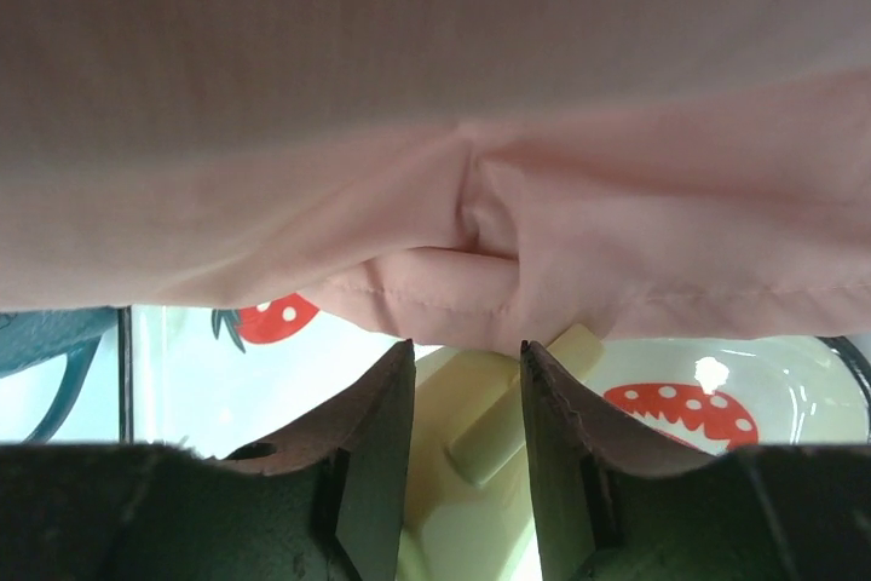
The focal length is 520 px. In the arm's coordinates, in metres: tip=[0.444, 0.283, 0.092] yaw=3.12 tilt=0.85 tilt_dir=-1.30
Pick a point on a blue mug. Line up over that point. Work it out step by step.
Blue mug: pixel (10, 339)
Where the gripper would land: (512, 325)
Error right in the image ≈ -0.222 m
Error up in the image ≈ -0.012 m
Image right, in the arm's axes = (cos(yaw), sin(yaw)) = (cos(3.12), sin(3.12)) = (-1.000, 0.022)
Image up, in the arm's axes = (-sin(yaw), cos(yaw)) = (-0.022, -1.000)
Move = error right · image right + error up · image up = -0.222 · (-1.000, 0.022) + (-0.012) · (-0.022, -1.000) = (0.222, 0.007) m
Target = tip + move = (0.444, 0.283) + (0.222, 0.007) = (0.666, 0.290) m
Length of the move = √(0.222² + 0.007²) = 0.222 m
Already lined up (within 0.02 m)? 0.222 ≥ 0.02, so no
